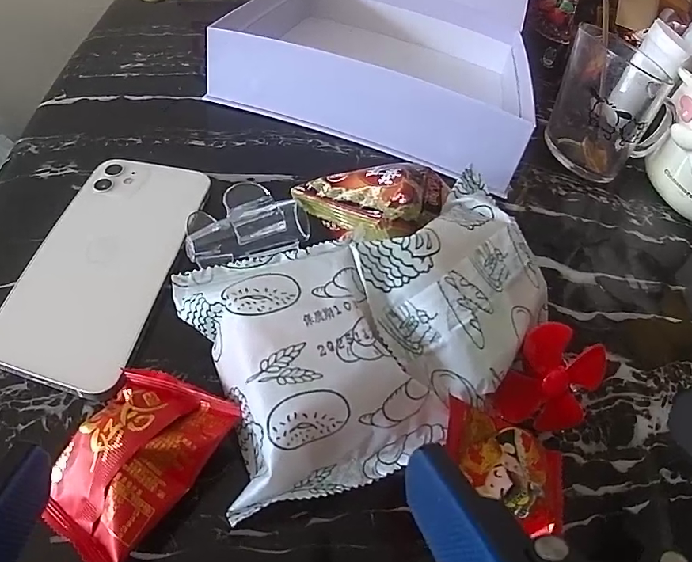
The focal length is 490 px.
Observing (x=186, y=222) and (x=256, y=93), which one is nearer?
(x=186, y=222)

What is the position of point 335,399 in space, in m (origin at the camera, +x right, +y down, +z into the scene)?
(-0.003, 0.038, 0.154)

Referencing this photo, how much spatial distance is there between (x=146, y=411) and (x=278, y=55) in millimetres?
235

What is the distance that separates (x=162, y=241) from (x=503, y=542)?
0.662ft

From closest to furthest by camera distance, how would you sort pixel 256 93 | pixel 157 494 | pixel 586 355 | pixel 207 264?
pixel 157 494, pixel 586 355, pixel 207 264, pixel 256 93

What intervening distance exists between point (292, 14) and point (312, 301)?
14.68 inches

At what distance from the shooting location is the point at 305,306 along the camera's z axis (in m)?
0.167

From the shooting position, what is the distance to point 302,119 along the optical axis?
0.321 meters

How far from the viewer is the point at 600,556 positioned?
174mm

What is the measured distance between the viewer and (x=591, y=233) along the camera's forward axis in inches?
12.52

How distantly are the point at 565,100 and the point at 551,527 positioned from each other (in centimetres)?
30.9

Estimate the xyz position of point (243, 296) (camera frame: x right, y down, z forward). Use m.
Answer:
(-0.036, 0.005, 0.167)

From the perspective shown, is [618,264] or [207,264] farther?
[618,264]

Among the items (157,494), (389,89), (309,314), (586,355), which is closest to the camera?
(157,494)

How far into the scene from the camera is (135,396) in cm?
15.8

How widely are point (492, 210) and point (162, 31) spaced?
379 mm

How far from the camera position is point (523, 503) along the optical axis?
157 mm

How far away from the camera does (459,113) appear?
0.284m

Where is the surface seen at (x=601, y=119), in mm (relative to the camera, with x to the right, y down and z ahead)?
(200, -120, 319)

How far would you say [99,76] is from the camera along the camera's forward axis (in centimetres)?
33.8

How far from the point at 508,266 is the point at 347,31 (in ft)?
1.186

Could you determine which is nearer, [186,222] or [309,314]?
[309,314]

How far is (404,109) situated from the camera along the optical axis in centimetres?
29.3
